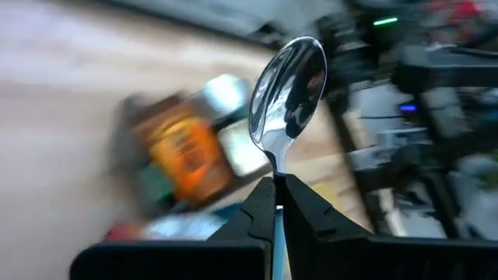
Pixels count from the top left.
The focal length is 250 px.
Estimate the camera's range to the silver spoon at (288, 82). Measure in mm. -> 111 mm.
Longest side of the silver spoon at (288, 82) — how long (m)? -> 0.053 m.
